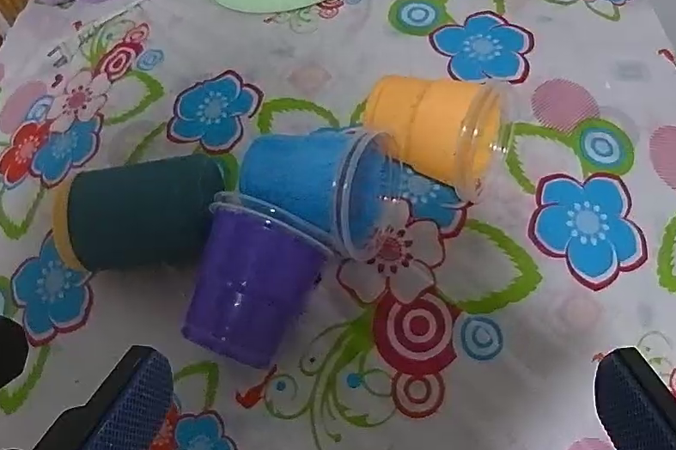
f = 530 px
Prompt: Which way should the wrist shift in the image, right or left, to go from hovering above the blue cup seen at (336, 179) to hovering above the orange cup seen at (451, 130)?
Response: right

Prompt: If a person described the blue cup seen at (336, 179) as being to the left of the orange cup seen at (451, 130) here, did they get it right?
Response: yes

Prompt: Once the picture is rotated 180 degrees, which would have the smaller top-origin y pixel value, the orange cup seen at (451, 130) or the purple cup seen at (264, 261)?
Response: the purple cup

